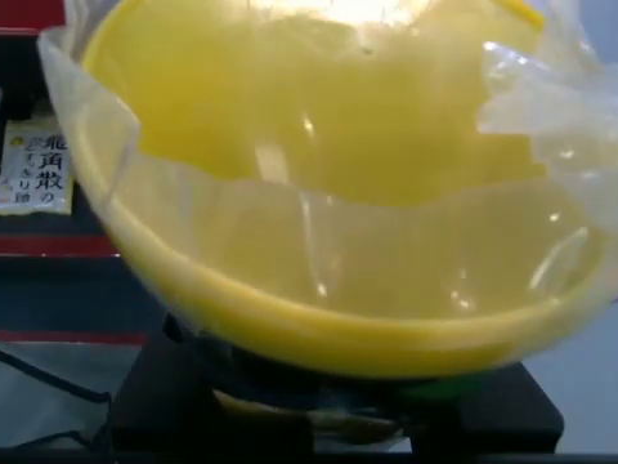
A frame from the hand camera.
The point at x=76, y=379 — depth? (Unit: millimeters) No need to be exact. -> 1003
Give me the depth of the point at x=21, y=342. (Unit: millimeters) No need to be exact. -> 1025
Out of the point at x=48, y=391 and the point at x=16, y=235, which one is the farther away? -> point at x=48, y=391
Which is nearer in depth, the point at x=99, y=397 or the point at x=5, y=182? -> point at x=5, y=182
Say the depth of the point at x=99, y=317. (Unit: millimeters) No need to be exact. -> 984
